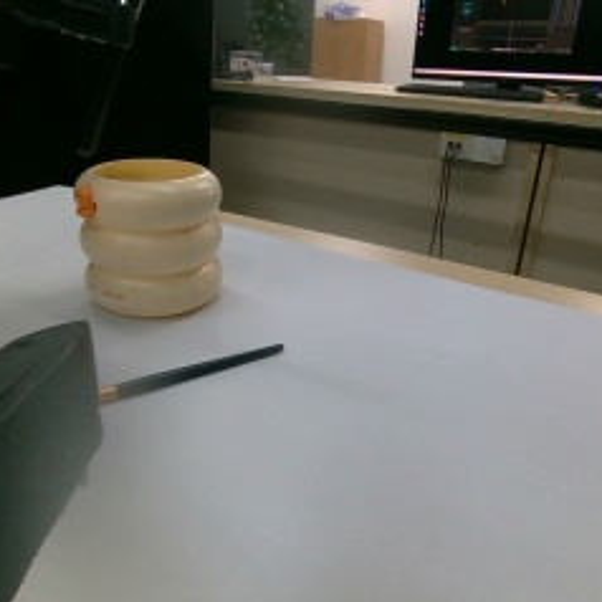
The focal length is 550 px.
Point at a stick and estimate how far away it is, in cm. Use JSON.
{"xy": [190, 373], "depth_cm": 33.2}
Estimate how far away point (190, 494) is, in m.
0.245
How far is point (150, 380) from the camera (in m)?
0.320
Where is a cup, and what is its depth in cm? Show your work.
Pixel: (150, 236)
Opposite edges: (82, 239), (221, 239)
Size in the image = 221 - 82 = 139 px
Actual size ≈ 9.5 cm
Depth = focal length · actual size / size in the image = 550 · 9.5 / 139 = 37.6 cm
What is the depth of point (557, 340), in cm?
39.6
